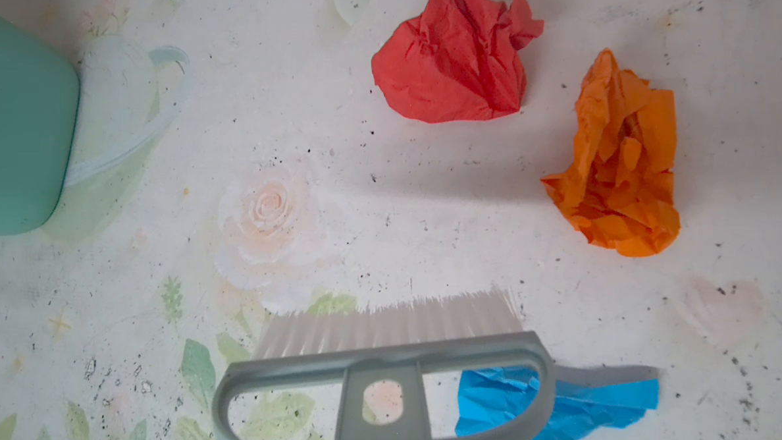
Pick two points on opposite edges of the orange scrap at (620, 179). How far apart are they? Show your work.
Actual span: about 8.3 cm
Opposite edges: (594, 245), (658, 89)
Apparent span = sqrt((658 - 594)^2 + (245 - 89)^2) = 169 px
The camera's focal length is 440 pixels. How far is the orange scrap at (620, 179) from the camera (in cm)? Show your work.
Distance from the camera = focal length * actual span / apparent span = 440 * 8.3 / 169 = 21.6 cm
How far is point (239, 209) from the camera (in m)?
0.344
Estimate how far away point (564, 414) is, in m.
0.225
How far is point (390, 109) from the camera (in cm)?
30.5
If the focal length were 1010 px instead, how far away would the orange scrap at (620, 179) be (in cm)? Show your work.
Distance from the camera = focal length * actual span / apparent span = 1010 * 8.3 / 169 = 49.6 cm
